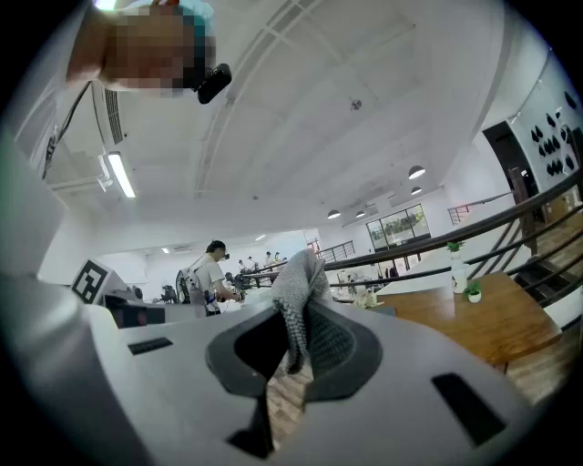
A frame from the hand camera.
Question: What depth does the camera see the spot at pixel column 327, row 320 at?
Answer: 0.07 m

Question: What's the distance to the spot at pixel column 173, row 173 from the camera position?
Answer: 2.28 m

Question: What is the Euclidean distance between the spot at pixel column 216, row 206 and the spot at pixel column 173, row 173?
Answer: 1.39 m

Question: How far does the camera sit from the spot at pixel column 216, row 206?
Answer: 3.46 m

